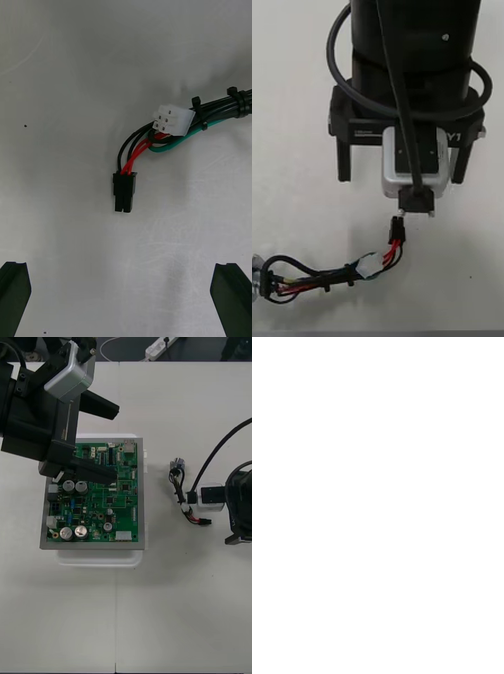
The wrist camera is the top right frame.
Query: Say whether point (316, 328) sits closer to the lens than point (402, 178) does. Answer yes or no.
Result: no
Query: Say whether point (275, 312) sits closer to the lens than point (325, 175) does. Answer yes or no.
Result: yes
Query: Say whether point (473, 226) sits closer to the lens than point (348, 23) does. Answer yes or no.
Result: yes
